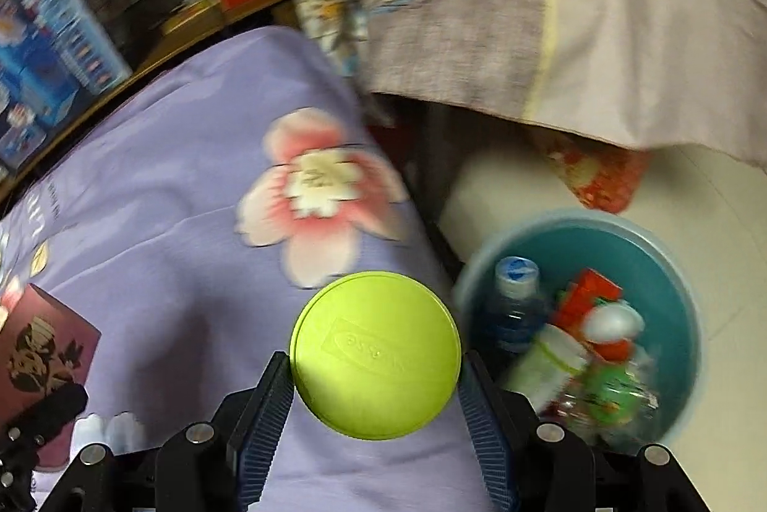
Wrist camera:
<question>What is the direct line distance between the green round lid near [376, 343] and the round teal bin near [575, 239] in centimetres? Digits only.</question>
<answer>28.9</answer>
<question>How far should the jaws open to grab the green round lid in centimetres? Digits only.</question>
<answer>5.4</answer>
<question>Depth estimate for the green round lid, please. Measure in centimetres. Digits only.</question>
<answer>11.6</answer>
